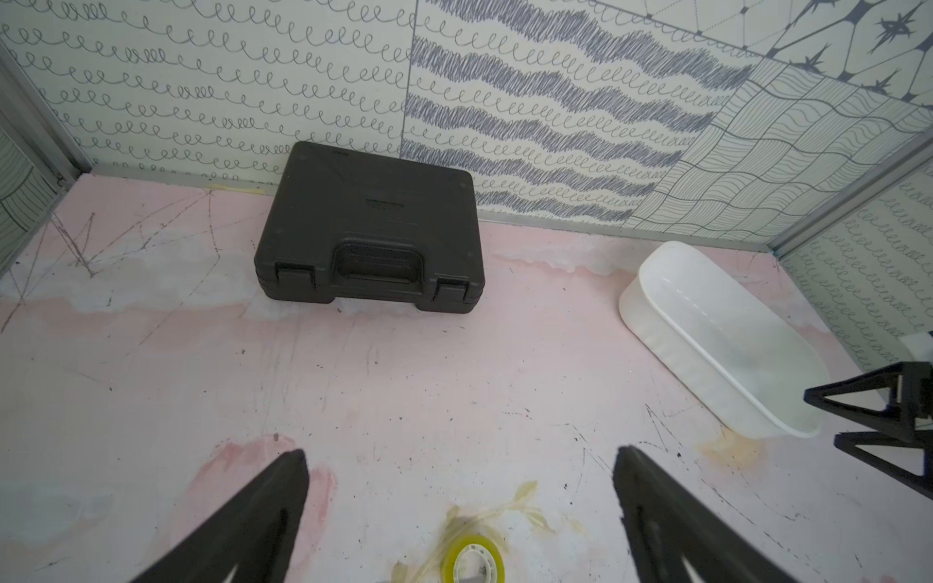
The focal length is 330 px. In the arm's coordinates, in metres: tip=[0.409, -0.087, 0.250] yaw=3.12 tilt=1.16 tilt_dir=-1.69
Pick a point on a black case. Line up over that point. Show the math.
Black case: at (371, 231)
Going straight down, the gripper lands at: (400, 531)
Gap right in the image ≈ -0.064 m
Gap up in the image ≈ 0.242 m
Image right, in the arm's axes = (cos(yaw), sin(yaw)) = (cos(3.12), sin(3.12)) = (-1.000, 0.022)
Image up, in the arm's axes = (-sin(yaw), cos(yaw)) = (-0.022, -1.000)
Move = gap right × image right + gap up × image up = -0.064 × (-1.000, 0.022) + 0.242 × (-0.022, -1.000) = (0.059, -0.243) m
New position = tip + move = (0.409, -0.087) + (0.059, -0.243) = (0.468, -0.330) m
Length of the move = √(0.059² + (-0.243)²) = 0.250 m
Lined up before the move (within 0.02 m)? 0.250 ≥ 0.02, so no
